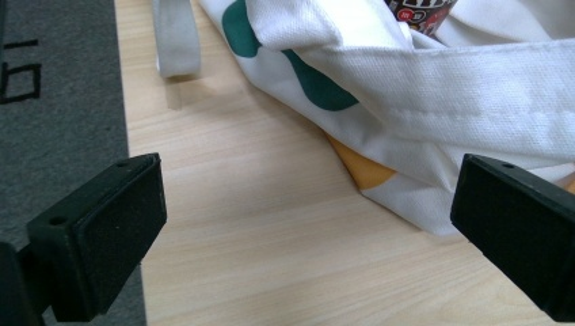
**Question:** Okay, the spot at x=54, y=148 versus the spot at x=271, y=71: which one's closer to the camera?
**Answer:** the spot at x=271, y=71

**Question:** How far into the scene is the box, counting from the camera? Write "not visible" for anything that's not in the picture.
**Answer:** not visible

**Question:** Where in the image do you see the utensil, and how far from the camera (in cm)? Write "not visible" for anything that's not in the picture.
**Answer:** not visible

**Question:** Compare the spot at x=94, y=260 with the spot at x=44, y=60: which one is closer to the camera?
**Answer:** the spot at x=94, y=260

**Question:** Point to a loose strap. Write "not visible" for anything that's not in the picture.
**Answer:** x=176, y=41

